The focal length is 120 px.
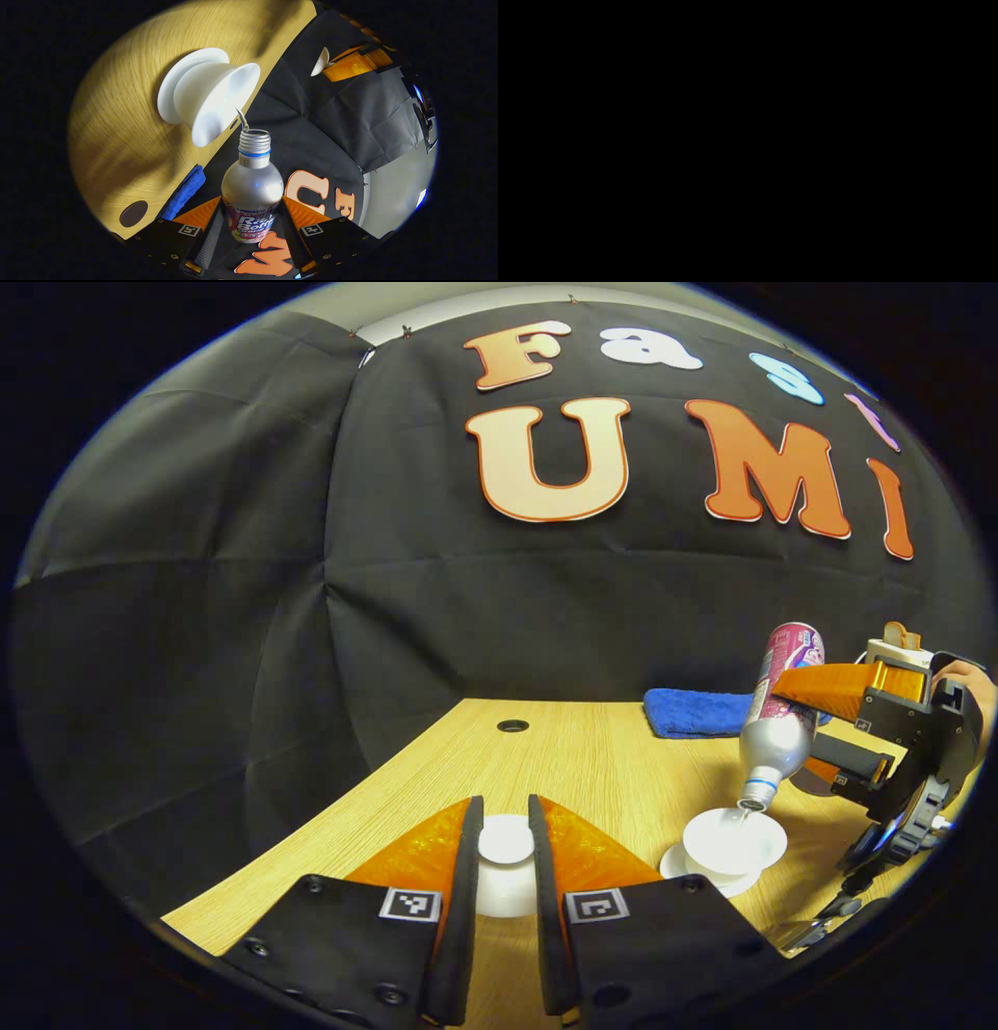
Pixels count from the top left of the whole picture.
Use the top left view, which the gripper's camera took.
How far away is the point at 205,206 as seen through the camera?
0.346 ft

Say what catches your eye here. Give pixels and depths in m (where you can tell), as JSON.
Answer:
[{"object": "tilted silver metal bottle", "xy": [252, 190], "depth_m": 0.091}, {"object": "dark brown round coaster", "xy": [133, 213]}, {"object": "white ceramic teacup", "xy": [218, 98]}, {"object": "wooden table", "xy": [128, 128]}]

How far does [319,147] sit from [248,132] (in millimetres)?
657

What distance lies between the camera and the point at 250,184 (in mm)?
93

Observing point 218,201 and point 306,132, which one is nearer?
point 218,201

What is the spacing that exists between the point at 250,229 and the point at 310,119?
29.75 inches

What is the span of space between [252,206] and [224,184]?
0.036 metres

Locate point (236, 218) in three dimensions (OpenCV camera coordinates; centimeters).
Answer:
(-1.4, 8.5, 10.3)

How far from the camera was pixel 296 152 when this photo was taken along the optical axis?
0.596 meters

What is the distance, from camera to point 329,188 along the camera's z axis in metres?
0.526

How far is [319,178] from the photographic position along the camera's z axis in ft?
1.776

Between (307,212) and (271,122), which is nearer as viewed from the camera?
(307,212)

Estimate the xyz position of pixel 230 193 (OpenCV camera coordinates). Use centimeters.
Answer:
(-1.8, 4.5, 9.8)

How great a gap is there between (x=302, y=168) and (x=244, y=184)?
553 mm

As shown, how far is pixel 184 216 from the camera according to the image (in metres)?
0.078

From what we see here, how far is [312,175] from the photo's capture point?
54.6cm

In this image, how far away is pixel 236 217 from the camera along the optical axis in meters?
0.102

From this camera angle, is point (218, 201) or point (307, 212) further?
point (218, 201)
